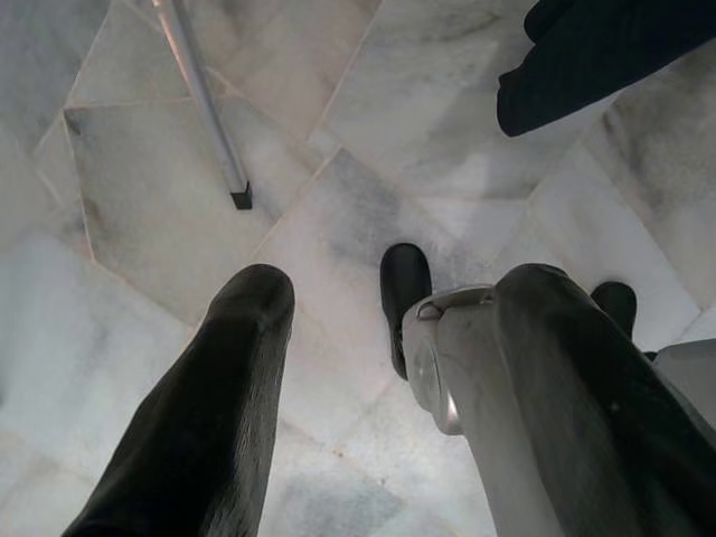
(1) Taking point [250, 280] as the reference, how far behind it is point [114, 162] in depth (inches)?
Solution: 19.6in
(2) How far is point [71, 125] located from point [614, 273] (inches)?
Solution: 29.9in
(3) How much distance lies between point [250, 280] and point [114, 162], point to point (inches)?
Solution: 23.6in
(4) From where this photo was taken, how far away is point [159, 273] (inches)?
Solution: 23.9in
